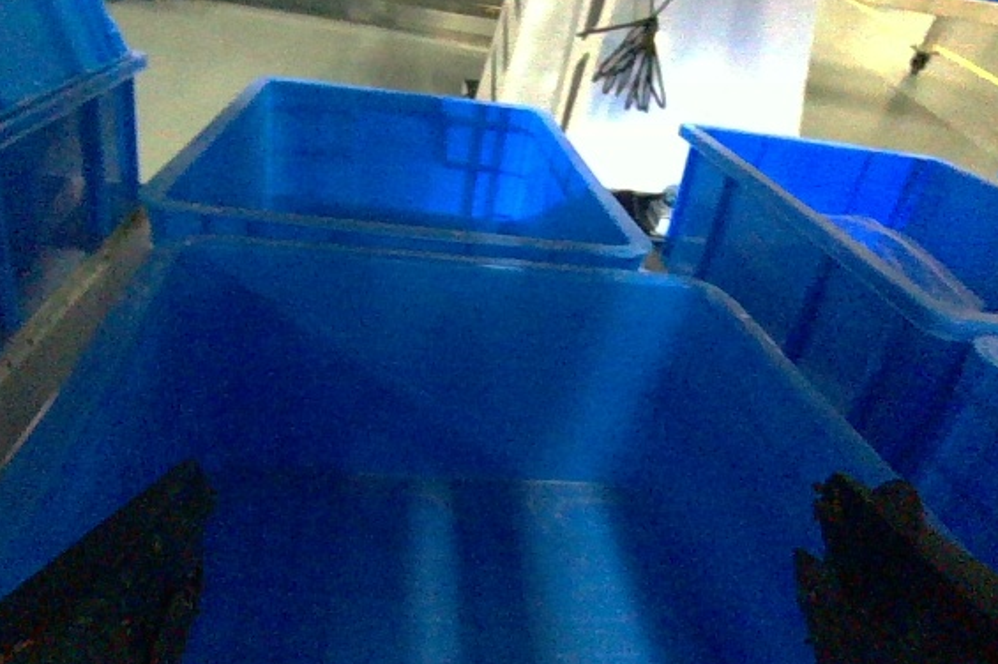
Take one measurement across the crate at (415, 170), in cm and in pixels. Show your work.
True size ≈ 32.0 cm
Edges: (177, 158), (595, 180)
Size in pixels = √((595 - 177)² + (180 - 158)²) = 419 px
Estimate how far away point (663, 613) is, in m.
0.405
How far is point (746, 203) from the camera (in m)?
0.690
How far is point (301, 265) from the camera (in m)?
0.394
